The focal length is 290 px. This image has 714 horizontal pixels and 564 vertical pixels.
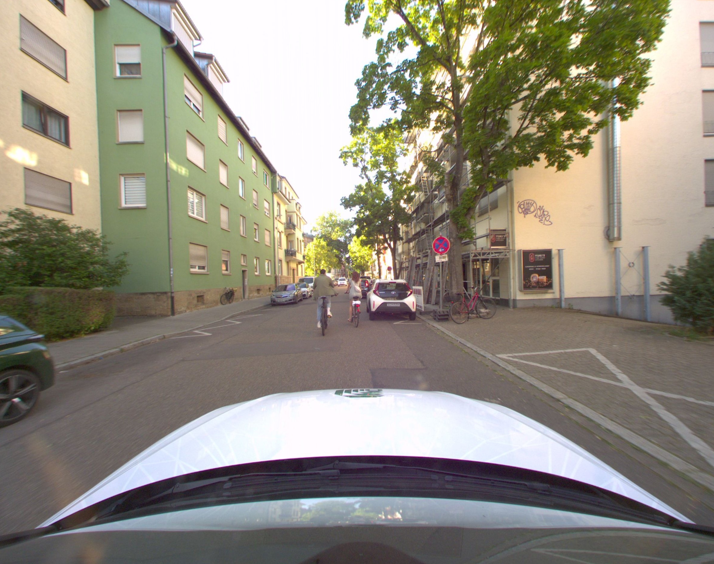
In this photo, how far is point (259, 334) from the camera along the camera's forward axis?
8.94 meters

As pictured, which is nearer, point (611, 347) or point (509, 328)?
point (611, 347)

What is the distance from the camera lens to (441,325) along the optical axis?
948cm

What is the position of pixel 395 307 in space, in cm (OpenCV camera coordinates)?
(136, 92, 1047)

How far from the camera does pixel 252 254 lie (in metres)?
24.7

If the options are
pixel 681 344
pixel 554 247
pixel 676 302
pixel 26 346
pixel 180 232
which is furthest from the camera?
pixel 180 232

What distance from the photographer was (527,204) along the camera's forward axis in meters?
11.6

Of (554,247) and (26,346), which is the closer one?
(26,346)

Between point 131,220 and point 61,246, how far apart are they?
506 cm

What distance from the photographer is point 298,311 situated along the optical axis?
15418 millimetres

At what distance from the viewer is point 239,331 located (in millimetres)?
9757

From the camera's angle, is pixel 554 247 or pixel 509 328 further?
pixel 554 247

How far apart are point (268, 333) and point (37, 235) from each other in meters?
7.23

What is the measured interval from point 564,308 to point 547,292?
79 cm

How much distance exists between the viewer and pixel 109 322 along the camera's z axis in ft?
31.6

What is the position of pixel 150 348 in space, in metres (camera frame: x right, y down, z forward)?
(-5.55, 1.75, 7.80)

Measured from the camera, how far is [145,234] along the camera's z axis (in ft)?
43.6

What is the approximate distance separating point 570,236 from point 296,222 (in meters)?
32.6

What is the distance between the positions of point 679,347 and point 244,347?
28.7 ft

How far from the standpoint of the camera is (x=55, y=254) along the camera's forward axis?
8.33m

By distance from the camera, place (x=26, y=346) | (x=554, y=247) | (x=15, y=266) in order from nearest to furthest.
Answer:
(x=26, y=346)
(x=15, y=266)
(x=554, y=247)

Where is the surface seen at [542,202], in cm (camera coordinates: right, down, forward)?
(736, -313, 1163)

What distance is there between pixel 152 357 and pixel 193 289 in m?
9.89
